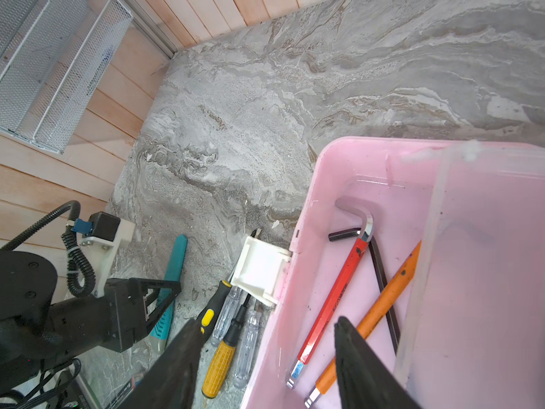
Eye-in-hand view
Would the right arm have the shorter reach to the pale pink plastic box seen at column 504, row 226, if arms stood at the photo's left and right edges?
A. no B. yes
B

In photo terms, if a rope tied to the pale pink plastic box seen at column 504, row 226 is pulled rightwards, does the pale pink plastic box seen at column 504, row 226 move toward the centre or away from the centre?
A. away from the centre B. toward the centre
A

